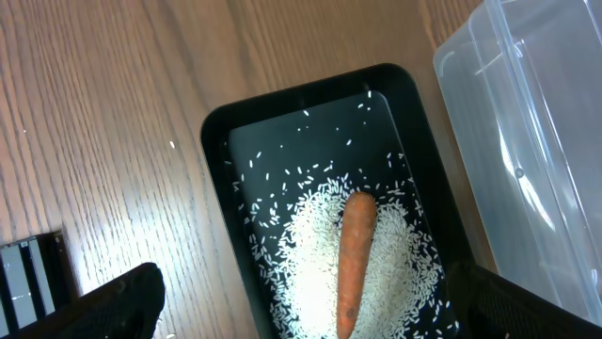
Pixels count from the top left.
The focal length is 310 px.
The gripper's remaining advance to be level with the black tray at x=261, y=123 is 20.0 cm.
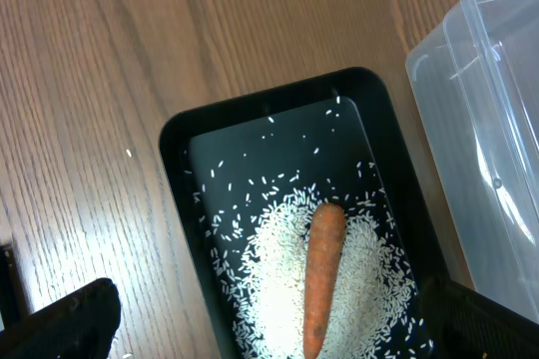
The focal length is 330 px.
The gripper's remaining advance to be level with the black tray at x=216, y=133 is 19.8 cm.
